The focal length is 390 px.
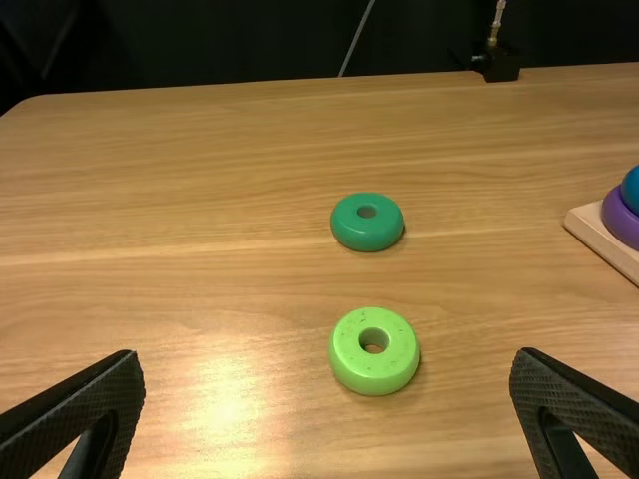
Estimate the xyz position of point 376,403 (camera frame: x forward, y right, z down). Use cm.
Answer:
(21.4, 3.0, 9.1)

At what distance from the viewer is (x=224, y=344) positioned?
246 mm

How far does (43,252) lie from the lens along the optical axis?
0.32m

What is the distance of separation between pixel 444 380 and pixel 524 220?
0.17m

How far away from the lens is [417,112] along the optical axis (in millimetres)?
484

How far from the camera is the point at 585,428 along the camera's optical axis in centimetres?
6.1

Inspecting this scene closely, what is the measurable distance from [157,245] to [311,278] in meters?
0.13

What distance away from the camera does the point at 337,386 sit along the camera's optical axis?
22.2cm

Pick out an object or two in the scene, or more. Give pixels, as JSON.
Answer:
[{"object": "purple ring", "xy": [618, 219]}]

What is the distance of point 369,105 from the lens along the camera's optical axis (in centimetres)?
50.1

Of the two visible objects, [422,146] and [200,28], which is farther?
[200,28]

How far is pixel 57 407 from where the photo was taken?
0.206ft

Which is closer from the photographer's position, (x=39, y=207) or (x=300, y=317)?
(x=300, y=317)

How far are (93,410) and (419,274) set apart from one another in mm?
244

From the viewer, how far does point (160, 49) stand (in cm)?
59.7

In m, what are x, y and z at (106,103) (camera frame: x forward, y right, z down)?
(0.540, -0.302, -0.188)

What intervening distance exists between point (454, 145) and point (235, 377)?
327 millimetres

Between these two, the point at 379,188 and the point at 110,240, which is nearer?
the point at 110,240
